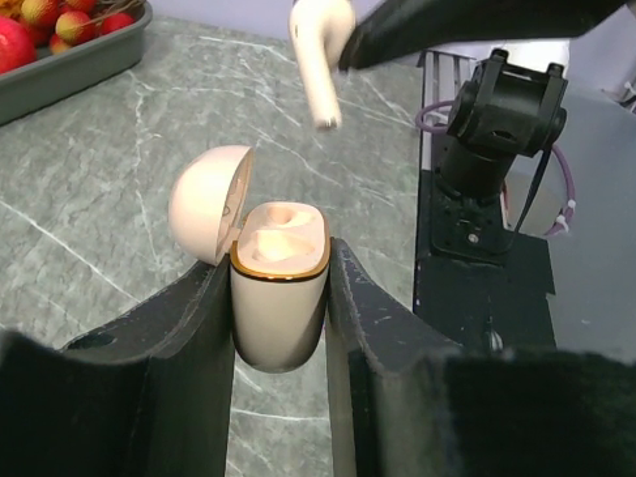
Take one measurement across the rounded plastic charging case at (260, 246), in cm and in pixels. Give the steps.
Physical size ≈ 5.0 cm
Opposite edges: (207, 152), (315, 345)
Size in pixels = sqrt((315 - 207)^2 + (345 - 152)^2) = 221 px
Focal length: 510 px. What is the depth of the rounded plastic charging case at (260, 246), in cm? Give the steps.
Depth = focal length * physical size / size in pixels = 510 * 5.0 / 221 = 11.5 cm
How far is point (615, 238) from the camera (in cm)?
50.5
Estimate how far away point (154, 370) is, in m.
0.06
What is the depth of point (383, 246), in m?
0.47
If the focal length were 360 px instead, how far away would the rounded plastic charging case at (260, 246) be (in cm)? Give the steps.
Depth = focal length * physical size / size in pixels = 360 * 5.0 / 221 = 8.1 cm
